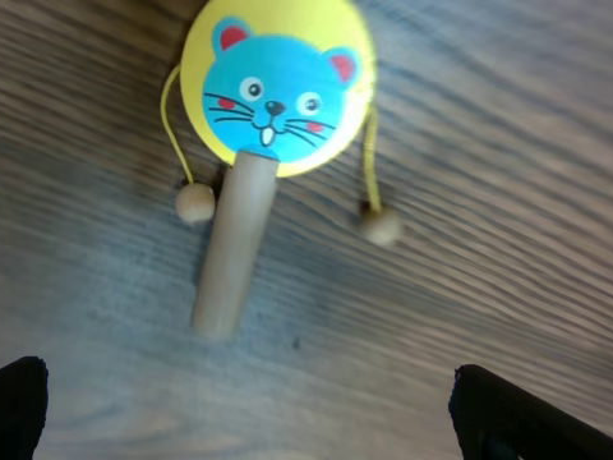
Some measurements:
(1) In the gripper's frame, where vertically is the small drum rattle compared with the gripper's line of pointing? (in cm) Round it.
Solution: 6 up
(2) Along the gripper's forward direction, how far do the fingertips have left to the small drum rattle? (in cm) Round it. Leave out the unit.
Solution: 4
